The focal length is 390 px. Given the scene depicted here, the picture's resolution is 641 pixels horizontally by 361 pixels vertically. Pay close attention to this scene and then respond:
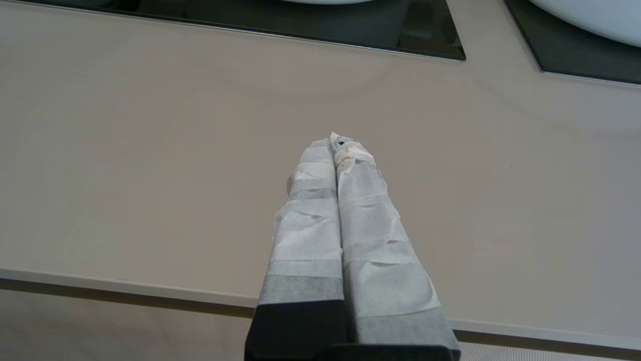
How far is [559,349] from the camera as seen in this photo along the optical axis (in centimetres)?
23.2

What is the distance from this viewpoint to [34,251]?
0.713ft

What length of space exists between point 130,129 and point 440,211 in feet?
0.764

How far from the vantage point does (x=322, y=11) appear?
41.0 centimetres

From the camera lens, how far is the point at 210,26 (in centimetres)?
37.2

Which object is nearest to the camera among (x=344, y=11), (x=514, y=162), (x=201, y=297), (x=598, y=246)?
(x=201, y=297)

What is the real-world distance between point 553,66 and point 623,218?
7.19 inches

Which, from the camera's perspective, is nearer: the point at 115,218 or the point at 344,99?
the point at 115,218

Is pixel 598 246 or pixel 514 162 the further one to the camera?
pixel 514 162

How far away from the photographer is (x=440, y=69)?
14.79 inches

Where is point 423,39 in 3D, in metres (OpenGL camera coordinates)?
(0.106, 0.146, -0.401)

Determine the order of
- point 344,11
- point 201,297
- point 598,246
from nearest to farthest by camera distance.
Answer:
point 201,297 → point 598,246 → point 344,11

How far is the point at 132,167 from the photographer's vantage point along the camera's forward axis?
0.262m

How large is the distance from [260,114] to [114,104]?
0.379ft

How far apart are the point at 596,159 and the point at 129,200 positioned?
0.361 m

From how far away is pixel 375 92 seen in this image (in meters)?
0.343

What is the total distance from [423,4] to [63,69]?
0.377m

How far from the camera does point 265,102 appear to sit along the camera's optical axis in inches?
12.49

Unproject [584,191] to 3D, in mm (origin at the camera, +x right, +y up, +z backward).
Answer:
(200, -8, -303)

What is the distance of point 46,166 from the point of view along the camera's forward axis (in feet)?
0.831

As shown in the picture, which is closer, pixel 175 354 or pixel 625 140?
pixel 175 354

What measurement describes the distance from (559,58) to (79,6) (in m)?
0.494

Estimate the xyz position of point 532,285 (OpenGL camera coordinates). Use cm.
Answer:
(13.1, -6.5, -24.7)
